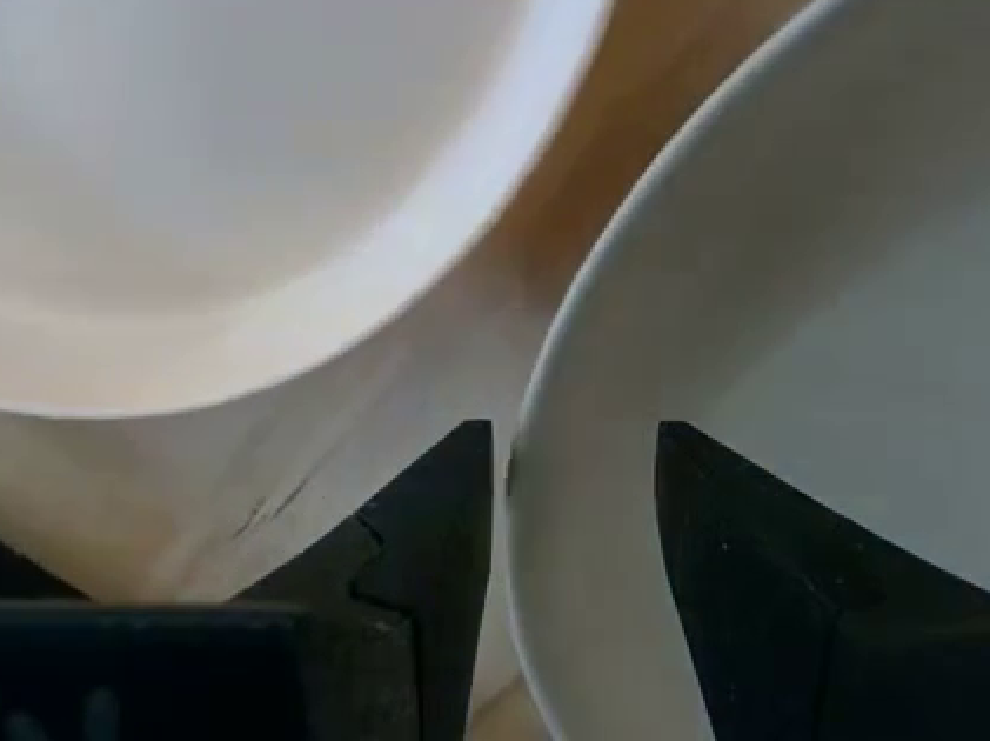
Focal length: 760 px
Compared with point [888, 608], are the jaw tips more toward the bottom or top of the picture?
The jaw tips are nearer the top of the picture than point [888, 608].
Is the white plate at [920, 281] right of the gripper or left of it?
Right, that's it.
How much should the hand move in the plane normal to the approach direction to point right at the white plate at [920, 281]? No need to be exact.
It's 52 millimetres right and 22 millimetres up.
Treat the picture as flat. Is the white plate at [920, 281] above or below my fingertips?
The white plate at [920, 281] appears above the fingertips in the picture.
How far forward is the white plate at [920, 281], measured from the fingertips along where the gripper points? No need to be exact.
Looks like 16 millimetres.
